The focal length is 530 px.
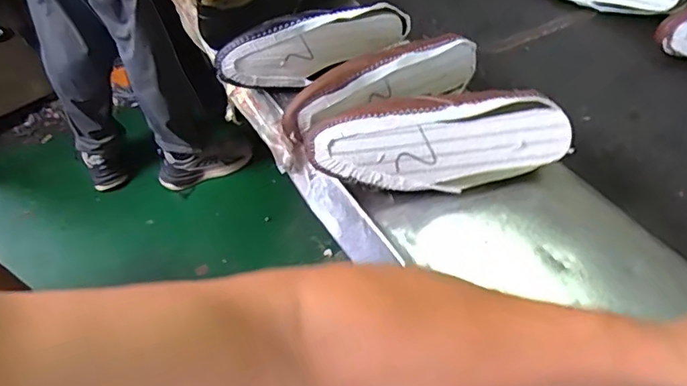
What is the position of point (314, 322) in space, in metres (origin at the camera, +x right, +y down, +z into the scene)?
(-0.017, 0.071, 0.296)

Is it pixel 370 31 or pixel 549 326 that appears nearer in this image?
pixel 549 326

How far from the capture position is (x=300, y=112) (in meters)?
0.558

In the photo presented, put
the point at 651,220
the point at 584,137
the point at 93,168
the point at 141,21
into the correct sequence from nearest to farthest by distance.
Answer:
1. the point at 651,220
2. the point at 584,137
3. the point at 141,21
4. the point at 93,168

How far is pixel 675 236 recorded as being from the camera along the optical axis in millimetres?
577

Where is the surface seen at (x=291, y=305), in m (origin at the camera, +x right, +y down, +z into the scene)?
(-0.029, 0.062, 0.294)

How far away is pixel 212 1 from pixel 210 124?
29.75 inches

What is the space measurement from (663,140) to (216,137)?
111.2 cm

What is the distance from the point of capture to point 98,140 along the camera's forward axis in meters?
1.481

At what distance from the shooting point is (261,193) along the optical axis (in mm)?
1603

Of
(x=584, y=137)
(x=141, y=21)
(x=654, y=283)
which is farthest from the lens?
(x=141, y=21)

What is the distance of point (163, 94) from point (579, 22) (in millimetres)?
963

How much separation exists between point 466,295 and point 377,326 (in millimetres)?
58

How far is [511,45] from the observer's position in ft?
2.718

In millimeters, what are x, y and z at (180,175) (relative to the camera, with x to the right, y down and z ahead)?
(-483, -53, 1543)

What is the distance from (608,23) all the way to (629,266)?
1.709ft

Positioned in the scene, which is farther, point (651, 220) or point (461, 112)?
point (651, 220)

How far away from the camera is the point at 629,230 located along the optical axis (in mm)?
540

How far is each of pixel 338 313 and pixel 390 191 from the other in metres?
0.274

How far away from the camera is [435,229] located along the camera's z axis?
546 millimetres

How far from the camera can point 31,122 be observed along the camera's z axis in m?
1.826

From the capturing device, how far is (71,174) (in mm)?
1629

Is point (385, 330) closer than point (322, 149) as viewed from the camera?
Yes
